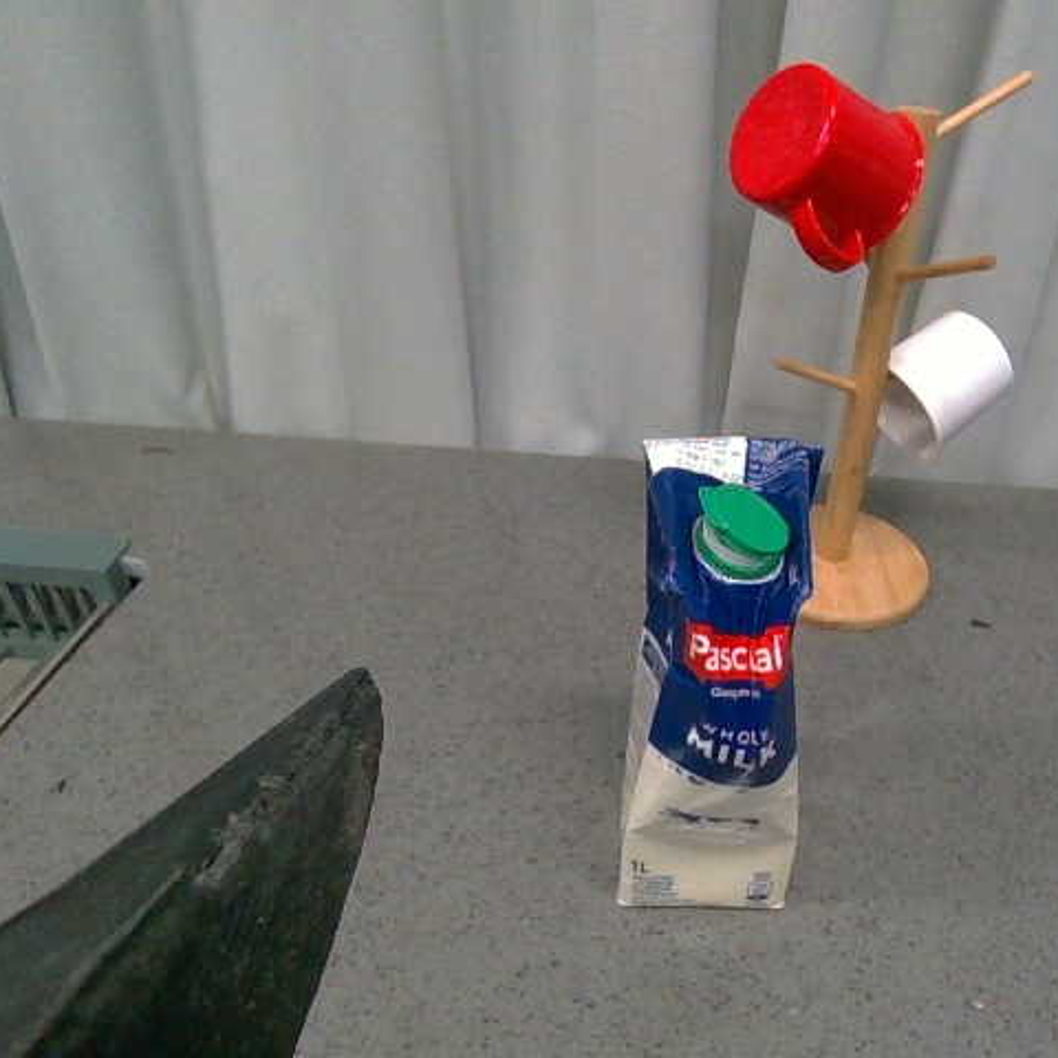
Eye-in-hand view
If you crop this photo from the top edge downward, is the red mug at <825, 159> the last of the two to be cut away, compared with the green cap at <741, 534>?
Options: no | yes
no
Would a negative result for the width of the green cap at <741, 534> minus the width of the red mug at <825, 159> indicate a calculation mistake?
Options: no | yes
no
